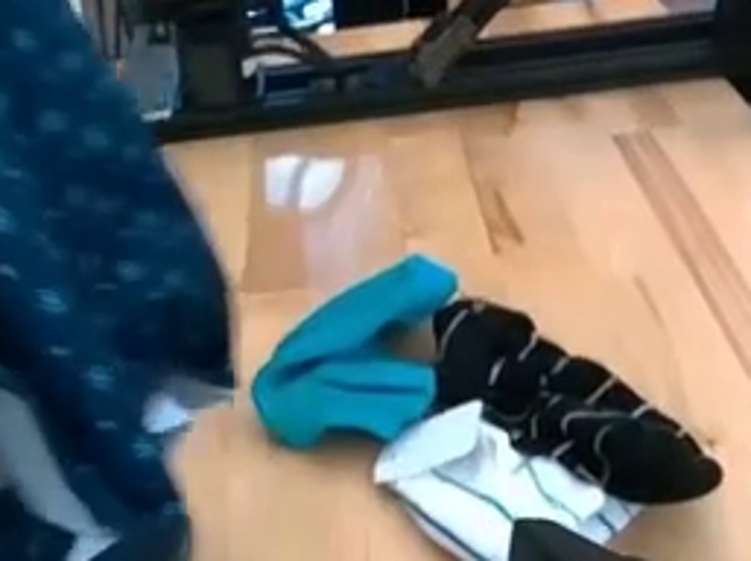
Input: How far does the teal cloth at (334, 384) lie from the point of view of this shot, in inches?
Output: The camera is 18.4 in from the teal cloth at (334, 384).
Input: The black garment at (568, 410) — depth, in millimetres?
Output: I'd say 402 mm.
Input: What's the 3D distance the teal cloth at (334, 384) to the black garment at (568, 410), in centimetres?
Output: Roughly 11.4 cm.
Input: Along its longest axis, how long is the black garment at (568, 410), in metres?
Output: It measures roughly 0.143 m.
